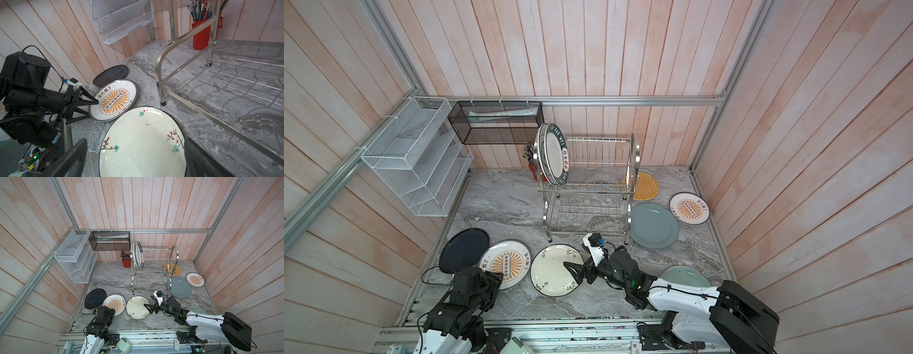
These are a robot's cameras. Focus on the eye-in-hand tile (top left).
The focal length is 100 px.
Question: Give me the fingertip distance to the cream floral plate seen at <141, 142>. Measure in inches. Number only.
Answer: 6.4

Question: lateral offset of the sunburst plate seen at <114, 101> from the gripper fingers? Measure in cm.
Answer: left 7.5

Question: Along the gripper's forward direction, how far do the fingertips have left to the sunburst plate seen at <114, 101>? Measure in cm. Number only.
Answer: 26.1

